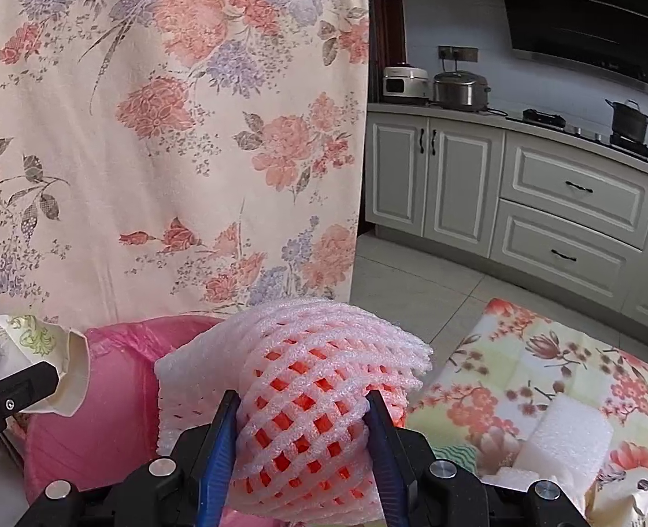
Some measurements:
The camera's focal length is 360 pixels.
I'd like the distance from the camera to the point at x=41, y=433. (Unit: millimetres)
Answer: 204 mm.
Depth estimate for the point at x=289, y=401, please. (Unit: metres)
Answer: 0.095 m.
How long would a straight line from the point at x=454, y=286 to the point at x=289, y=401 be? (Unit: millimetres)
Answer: 1652 mm.
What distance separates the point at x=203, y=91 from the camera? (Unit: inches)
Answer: 14.3 in.
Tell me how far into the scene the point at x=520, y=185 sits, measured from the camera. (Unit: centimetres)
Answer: 140.3 cm.
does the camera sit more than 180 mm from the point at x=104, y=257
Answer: Yes.
